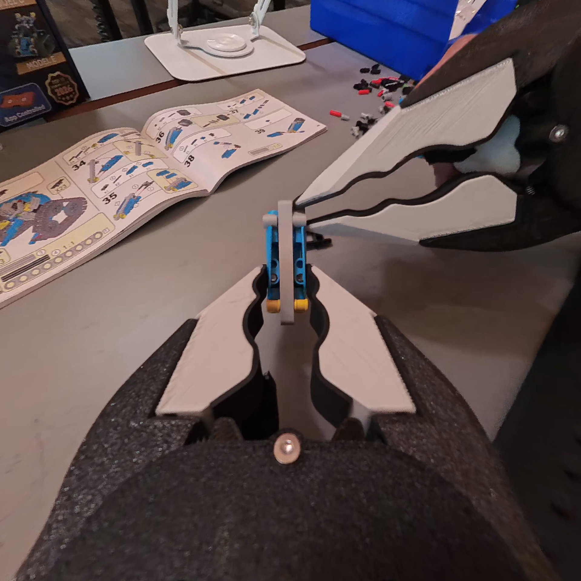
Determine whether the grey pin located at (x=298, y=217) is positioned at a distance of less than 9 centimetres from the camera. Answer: No.
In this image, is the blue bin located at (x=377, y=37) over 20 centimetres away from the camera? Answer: Yes.
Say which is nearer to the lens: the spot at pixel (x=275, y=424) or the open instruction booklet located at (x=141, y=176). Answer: spot at pixel (x=275, y=424)
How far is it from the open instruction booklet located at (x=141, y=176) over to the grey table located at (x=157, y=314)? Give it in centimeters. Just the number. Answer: 13.6
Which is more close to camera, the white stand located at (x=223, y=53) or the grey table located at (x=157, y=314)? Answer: grey table
